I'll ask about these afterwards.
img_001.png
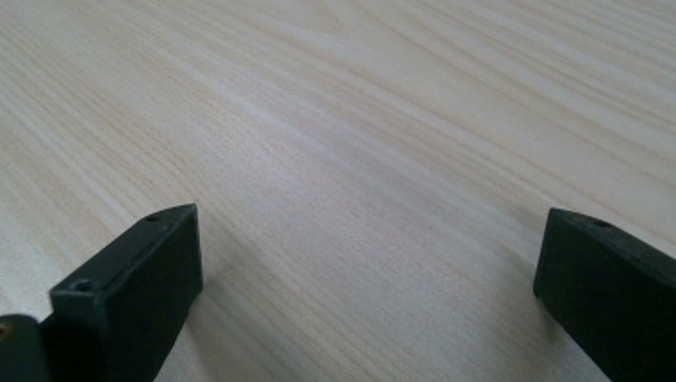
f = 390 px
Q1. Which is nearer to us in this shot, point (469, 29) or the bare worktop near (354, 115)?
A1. The bare worktop near (354, 115).

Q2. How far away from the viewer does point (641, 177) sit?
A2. 4.6 inches.

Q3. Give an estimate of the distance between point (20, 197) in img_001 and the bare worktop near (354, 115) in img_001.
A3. 4.1 inches.

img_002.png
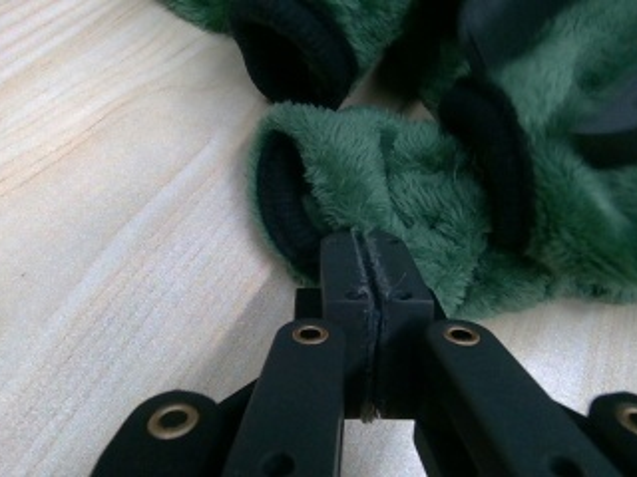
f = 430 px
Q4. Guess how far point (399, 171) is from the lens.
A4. 4.3 inches.

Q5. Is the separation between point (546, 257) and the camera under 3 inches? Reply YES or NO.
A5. NO.

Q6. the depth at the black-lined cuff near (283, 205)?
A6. 4.4 inches.

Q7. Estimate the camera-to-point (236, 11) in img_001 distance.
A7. 5.9 inches.

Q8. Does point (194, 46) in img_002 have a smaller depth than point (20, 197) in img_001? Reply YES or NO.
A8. NO.

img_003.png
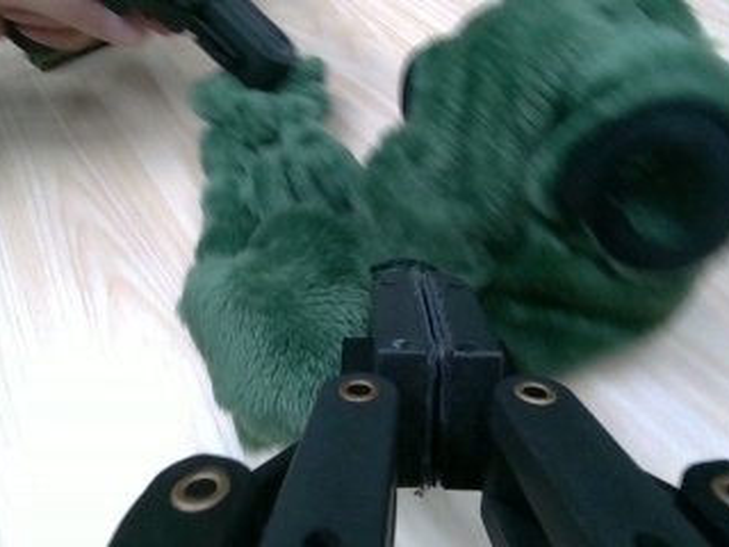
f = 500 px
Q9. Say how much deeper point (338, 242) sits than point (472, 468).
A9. 3.3 inches.

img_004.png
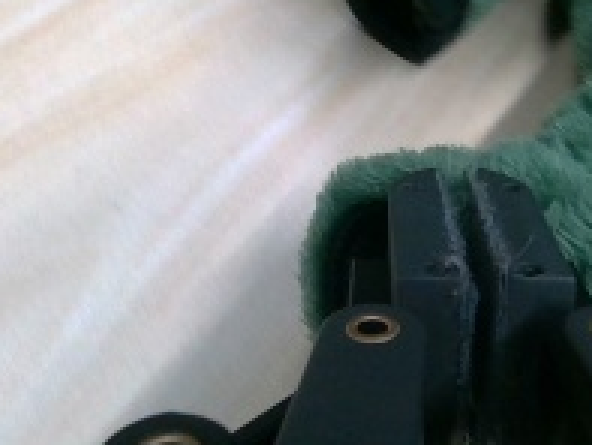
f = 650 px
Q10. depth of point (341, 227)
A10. 3.9 inches.

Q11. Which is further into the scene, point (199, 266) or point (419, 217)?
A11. Point (199, 266).

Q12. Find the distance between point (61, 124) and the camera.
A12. 6.0 inches.

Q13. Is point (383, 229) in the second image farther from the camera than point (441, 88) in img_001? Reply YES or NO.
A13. NO.

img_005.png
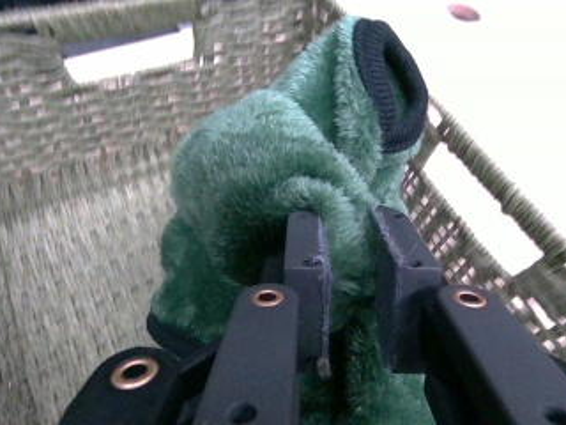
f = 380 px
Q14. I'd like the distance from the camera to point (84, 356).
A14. 9.1 inches.

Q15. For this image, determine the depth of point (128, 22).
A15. 9.2 inches.

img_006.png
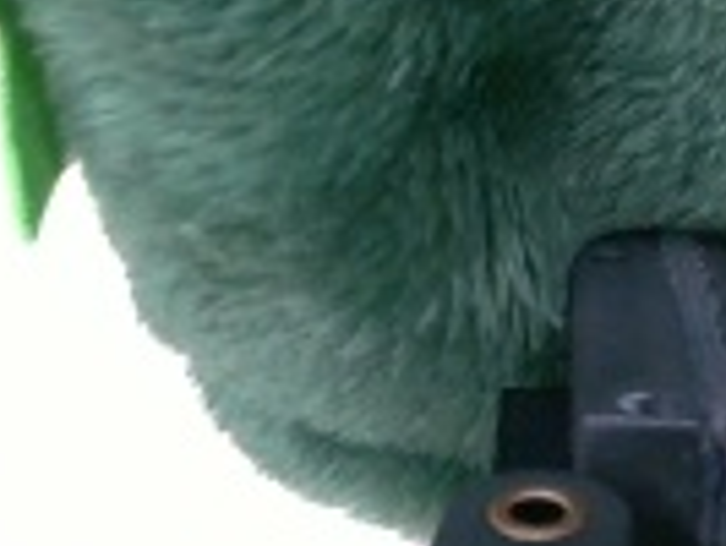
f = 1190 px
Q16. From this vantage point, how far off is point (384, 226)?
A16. 4.0 inches.

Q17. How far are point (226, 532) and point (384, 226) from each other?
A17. 1.7 inches.

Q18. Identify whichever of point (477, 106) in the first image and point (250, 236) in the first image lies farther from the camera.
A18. Point (477, 106) in the first image.

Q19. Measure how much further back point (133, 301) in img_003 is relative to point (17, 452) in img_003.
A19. 1.2 inches.

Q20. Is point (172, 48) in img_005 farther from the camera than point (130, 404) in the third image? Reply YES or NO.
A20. YES.

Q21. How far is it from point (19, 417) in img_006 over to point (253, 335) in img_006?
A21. 2.1 inches.

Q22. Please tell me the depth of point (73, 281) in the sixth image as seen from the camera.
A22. 5.8 inches.

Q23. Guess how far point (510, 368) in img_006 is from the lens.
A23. 3.9 inches.

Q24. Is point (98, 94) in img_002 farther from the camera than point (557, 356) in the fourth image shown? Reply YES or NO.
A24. YES.

